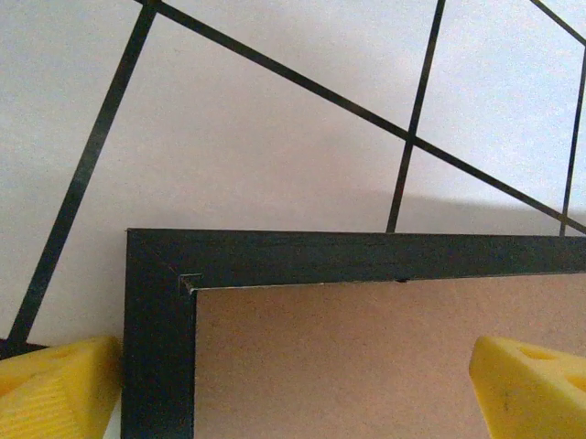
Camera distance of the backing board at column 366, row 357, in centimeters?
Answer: 13.2
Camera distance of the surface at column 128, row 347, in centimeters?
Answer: 9.2
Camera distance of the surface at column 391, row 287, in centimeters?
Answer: 13.9
